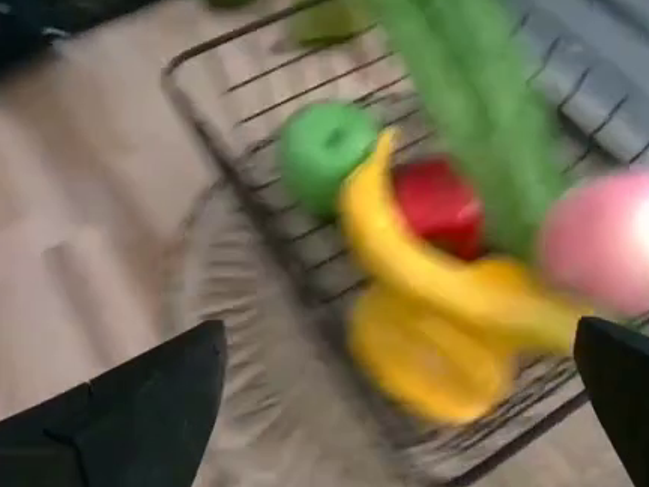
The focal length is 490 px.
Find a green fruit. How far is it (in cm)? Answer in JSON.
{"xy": [331, 131], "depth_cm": 32.8}
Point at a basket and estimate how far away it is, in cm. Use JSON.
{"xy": [238, 81], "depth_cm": 45.6}
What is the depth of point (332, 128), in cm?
32.9
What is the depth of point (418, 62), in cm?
30.8
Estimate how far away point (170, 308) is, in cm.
35.6
